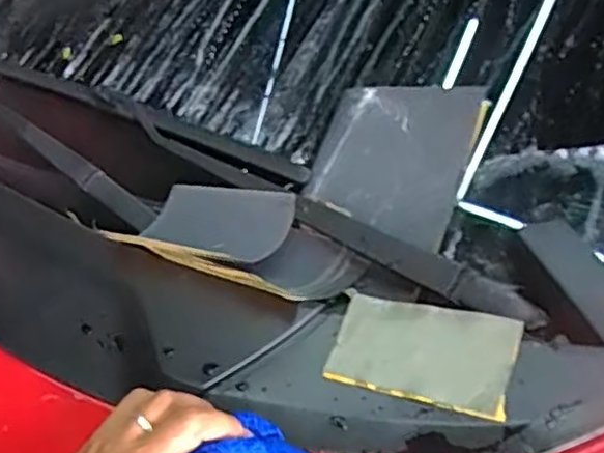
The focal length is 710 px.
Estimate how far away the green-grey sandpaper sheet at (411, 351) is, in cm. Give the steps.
Edge pixels: (336, 334), (513, 373)
True span ≈ 12.2 cm
Apparent span = √((513 - 336)² + (373 - 334)²) = 181 px
Depth = focal length · true span / apparent span = 710 · 12.2 / 181 = 47.9 cm
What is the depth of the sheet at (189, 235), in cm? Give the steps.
Edge pixels: (108, 237), (294, 295)
True span ≈ 16.7 cm
Apparent span = √((294 - 108)² + (295 - 237)²) = 195 px
Depth = focal length · true span / apparent span = 710 · 16.7 / 195 = 60.8 cm
